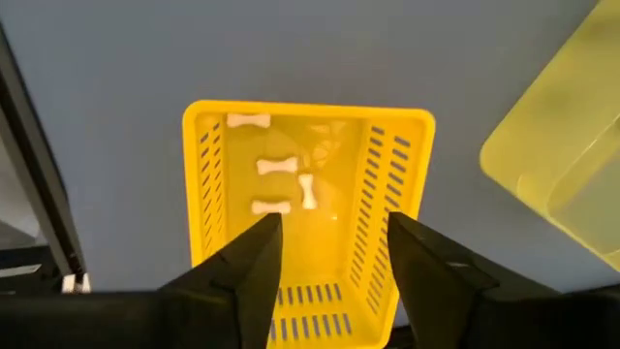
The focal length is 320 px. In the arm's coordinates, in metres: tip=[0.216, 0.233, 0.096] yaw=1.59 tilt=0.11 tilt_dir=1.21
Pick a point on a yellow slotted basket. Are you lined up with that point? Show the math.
Yellow slotted basket: pixel (305, 174)
Where the gripper would land: (309, 142)
Offset right in the picture ~ -0.003 m
Offset up in the picture ~ -0.022 m
Picture right, in the arm's axes = (cos(yaw), sin(yaw)) = (cos(1.59), sin(1.59)) = (-0.019, 1.000)
Picture up, in the arm's axes = (-sin(yaw), cos(yaw)) = (-1.000, -0.019)
Move = offset right * picture right + offset up * picture up = -0.003 * (-0.019, 1.000) + (-0.022) * (-1.000, -0.019) = (0.022, -0.003) m
Goal = tip + move = (0.216, 0.233) + (0.022, -0.003) = (0.238, 0.230) m
Length of the move = sqrt(0.022**2 + (-0.003)**2) = 0.022 m
Lined up (within 0.02 m)? 0.022 >= 0.02, so no
